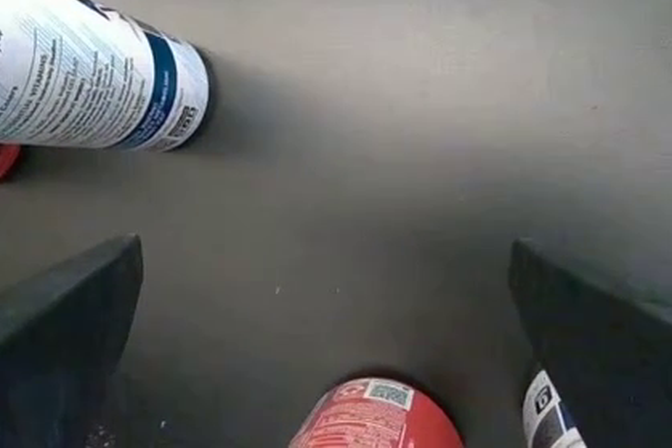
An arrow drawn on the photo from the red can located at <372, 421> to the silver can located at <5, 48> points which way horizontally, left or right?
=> Left.
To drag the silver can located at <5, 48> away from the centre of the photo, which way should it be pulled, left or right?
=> Left.
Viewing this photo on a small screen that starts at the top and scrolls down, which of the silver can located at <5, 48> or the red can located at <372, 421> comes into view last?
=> The red can.
